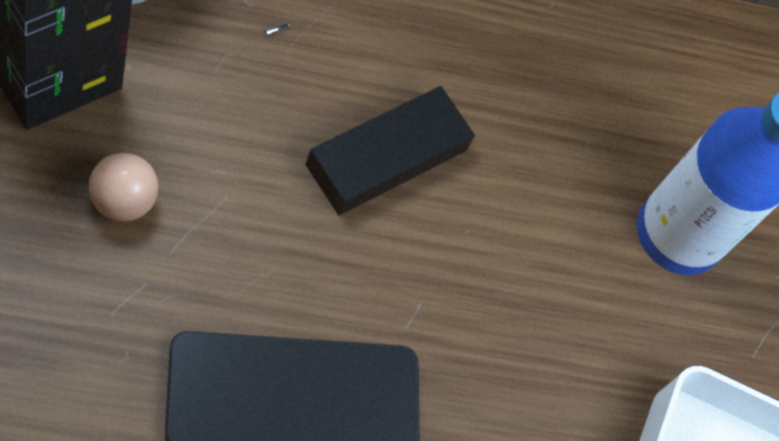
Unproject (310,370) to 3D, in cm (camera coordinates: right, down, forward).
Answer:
(-4.9, 9.3, 95.0)

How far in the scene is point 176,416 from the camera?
36.22 inches

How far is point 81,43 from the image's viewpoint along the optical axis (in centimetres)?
92.3

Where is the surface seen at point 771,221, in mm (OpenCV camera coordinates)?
(267, 1, 1074)

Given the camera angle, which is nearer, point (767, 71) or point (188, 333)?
point (188, 333)

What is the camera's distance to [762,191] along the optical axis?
0.928m

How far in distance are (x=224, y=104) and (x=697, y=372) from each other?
354 mm

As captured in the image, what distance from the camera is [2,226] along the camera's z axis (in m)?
0.954

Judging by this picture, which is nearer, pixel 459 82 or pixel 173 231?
pixel 173 231

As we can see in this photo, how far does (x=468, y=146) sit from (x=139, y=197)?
23.1 cm

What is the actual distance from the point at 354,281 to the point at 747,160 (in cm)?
25.8

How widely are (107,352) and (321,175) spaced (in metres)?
0.180

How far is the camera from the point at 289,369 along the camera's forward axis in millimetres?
947

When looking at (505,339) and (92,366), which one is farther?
(505,339)

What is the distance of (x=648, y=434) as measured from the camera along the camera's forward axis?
97.2 cm

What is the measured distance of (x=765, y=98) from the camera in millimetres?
1116

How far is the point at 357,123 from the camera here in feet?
3.401
